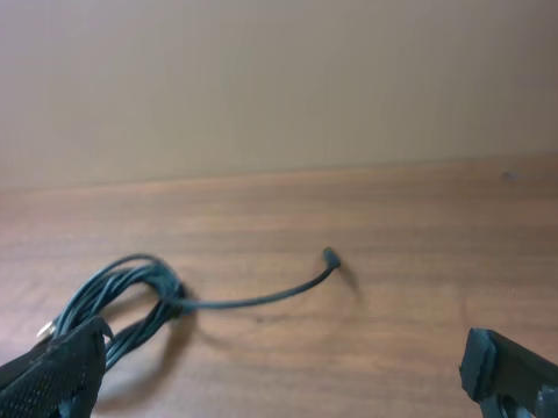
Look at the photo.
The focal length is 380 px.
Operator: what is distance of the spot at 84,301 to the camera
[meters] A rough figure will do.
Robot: 0.37 m.
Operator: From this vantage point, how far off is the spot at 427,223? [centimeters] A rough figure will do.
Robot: 44 cm.
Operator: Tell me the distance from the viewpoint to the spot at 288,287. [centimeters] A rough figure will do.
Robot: 38 cm.
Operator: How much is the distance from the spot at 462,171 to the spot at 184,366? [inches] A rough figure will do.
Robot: 18 in.
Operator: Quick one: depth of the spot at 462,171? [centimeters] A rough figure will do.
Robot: 54 cm.
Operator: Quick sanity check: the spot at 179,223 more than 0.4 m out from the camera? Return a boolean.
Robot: True
